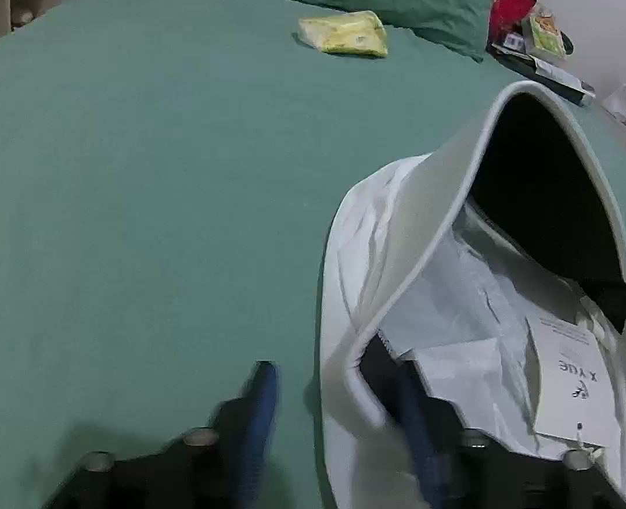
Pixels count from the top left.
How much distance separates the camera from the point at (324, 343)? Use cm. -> 14.5cm
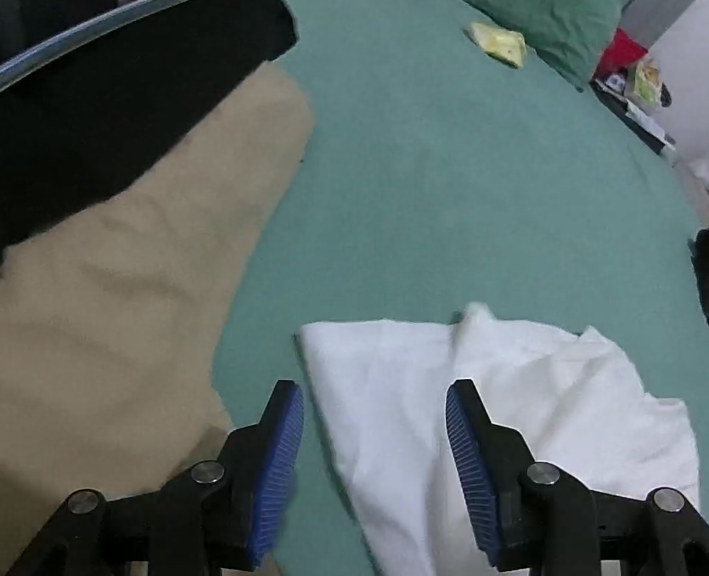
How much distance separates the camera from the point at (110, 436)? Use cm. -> 11.7cm
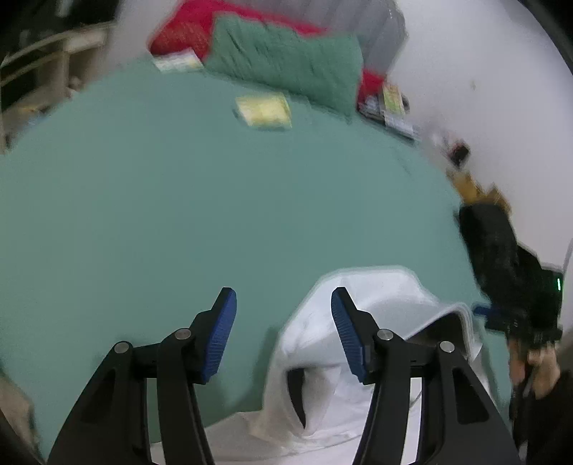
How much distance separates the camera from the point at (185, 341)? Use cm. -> 7.0cm
